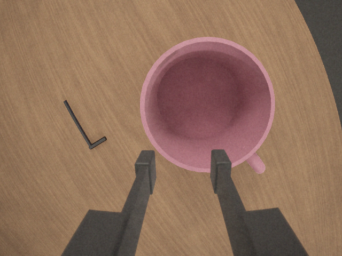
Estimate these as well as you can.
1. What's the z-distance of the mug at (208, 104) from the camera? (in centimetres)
21.1 centimetres
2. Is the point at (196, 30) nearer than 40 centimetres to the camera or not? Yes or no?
Yes
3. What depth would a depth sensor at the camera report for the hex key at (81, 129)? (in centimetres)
22.1 centimetres
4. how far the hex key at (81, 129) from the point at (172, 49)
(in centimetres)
15.1 centimetres
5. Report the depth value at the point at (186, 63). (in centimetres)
20.3 centimetres
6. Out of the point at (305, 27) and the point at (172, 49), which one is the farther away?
The point at (305, 27)
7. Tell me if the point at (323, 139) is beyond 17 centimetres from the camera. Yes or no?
Yes
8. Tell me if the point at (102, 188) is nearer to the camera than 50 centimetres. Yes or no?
Yes
